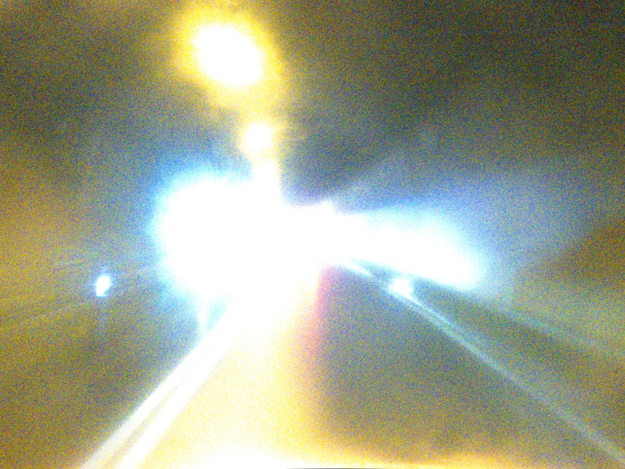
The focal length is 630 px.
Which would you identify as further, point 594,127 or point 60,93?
point 60,93

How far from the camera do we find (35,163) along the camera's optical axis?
15124 mm

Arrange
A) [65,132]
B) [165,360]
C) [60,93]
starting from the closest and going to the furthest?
1. [165,360]
2. [60,93]
3. [65,132]

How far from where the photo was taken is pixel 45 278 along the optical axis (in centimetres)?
1584

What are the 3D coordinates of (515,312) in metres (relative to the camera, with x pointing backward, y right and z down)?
(-11.15, 3.62, 1.33)

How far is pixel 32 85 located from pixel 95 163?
5.64 meters

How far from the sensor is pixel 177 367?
7239mm

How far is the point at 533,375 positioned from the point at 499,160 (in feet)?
22.0

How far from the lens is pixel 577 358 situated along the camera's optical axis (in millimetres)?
7146

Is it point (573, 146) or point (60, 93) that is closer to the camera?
point (573, 146)

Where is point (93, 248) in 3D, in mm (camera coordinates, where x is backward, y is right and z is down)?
(-19191, -6576, 400)

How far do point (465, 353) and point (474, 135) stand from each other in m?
6.50

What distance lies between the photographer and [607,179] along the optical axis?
842 centimetres

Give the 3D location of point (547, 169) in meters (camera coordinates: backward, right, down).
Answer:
(-10.17, 3.85, -1.02)

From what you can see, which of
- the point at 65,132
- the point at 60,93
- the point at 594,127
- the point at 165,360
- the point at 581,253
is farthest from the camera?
the point at 65,132

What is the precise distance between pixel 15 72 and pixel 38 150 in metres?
2.62

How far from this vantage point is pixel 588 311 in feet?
27.6

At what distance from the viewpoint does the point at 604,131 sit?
8196mm

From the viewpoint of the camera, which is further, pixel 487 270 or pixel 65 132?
pixel 65 132

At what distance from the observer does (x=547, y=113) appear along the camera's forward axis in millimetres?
9866

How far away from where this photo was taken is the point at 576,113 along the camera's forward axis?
8.88m

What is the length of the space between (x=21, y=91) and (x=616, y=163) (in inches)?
467

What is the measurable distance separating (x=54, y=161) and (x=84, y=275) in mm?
3436
